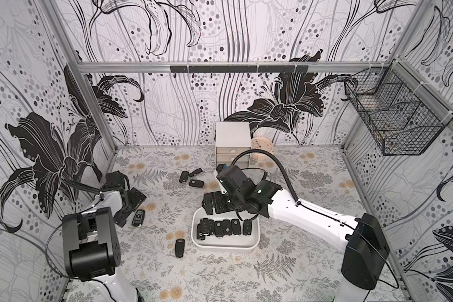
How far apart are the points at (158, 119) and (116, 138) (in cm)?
25.6
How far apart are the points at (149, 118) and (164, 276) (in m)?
0.69
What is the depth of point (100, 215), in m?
0.51
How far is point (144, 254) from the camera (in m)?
0.89
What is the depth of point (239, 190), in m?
0.62
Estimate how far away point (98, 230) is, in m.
0.50
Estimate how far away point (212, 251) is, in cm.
89.6
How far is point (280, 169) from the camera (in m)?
0.62
